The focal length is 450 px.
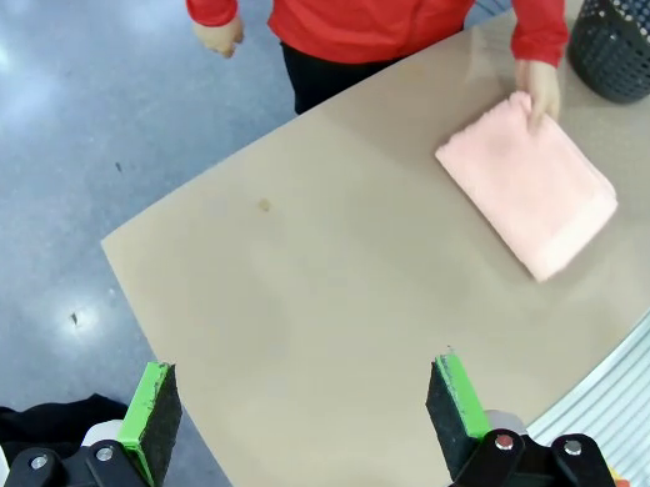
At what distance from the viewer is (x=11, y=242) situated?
1.600m

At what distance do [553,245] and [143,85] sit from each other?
68.25 inches

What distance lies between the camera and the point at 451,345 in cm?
63.1

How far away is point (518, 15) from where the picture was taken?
0.622 meters

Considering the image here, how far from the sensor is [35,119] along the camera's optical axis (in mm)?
1739

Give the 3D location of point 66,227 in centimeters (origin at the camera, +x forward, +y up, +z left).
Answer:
(161.0, 6.3, 102.7)

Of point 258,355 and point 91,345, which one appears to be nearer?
point 258,355

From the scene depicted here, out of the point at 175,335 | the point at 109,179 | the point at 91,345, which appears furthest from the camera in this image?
the point at 109,179

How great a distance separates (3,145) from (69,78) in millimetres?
450

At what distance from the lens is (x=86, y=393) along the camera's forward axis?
1464 mm

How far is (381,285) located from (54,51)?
6.910ft

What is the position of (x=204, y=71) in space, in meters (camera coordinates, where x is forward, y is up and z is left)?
(1.761, 0.720, 0.500)

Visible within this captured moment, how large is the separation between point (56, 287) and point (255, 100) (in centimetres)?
108.3

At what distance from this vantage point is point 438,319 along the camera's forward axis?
2.102ft

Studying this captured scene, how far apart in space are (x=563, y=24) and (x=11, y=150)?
2125 mm

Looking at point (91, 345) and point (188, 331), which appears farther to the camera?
point (91, 345)

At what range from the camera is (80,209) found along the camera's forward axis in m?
1.626

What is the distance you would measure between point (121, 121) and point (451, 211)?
1.534m

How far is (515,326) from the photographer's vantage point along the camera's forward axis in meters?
0.635

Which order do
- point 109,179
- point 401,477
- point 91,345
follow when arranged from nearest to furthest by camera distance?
point 401,477 < point 91,345 < point 109,179

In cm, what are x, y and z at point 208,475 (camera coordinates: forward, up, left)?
(141.1, -81.3, 40.2)

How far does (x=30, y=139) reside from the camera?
171.3 centimetres

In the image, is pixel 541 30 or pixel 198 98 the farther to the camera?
pixel 198 98
